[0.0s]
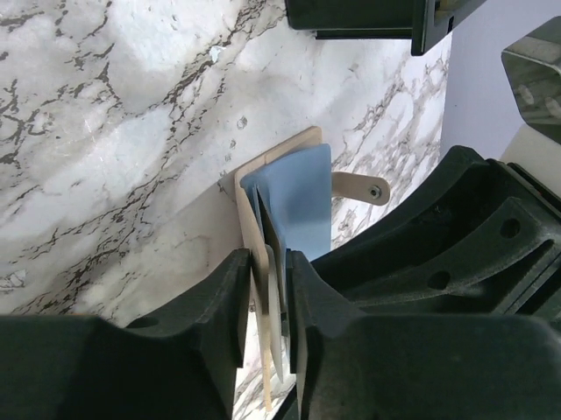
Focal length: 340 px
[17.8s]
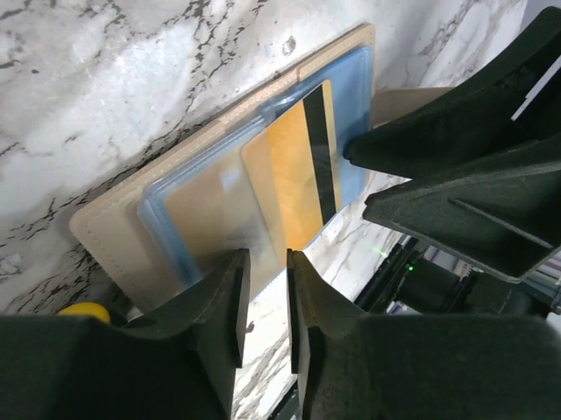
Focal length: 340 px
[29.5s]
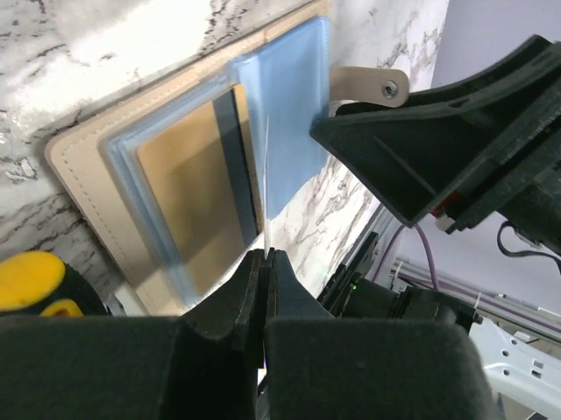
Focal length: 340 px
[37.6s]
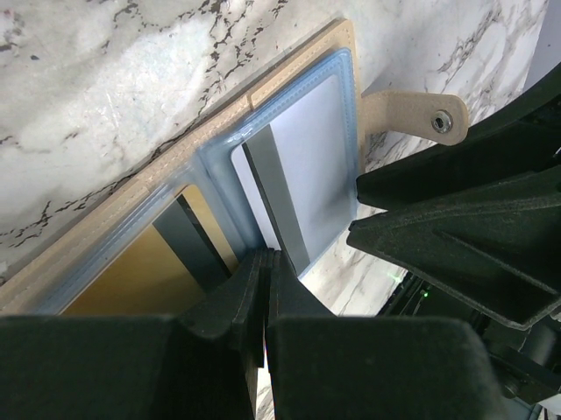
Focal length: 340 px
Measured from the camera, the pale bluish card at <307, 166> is 14.0 cm away.
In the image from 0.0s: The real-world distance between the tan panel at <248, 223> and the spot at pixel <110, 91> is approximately 8.0 cm.
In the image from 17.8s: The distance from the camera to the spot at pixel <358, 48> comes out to 16.7 cm.
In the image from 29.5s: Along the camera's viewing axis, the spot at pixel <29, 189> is 9.5 cm out.
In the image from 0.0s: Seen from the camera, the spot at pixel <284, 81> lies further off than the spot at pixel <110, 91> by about 7.5 cm.
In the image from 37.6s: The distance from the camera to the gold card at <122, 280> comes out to 10.0 cm.
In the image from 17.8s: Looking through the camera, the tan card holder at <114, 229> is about 10.5 cm away.
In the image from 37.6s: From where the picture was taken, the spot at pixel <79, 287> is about 9.1 cm away.
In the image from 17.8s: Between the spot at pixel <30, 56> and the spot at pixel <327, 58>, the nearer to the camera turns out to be the spot at pixel <30, 56>.
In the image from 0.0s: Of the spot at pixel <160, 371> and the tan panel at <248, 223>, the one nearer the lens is the spot at pixel <160, 371>.
